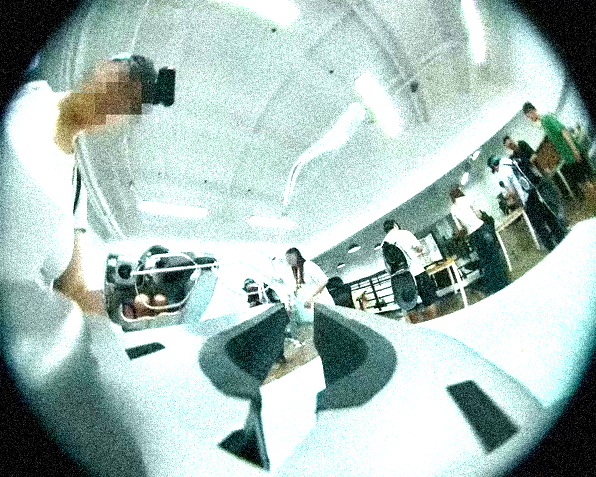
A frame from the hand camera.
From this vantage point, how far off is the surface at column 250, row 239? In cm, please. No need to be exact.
453
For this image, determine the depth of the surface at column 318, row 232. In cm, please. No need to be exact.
459
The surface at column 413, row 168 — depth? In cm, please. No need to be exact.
234
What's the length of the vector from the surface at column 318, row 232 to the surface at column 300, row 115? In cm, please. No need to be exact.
331
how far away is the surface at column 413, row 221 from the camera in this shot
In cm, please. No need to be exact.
514
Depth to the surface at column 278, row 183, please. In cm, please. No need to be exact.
359
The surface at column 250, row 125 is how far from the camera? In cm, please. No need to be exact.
218
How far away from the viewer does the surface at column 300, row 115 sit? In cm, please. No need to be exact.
220
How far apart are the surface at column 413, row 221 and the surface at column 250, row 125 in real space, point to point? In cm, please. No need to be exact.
687
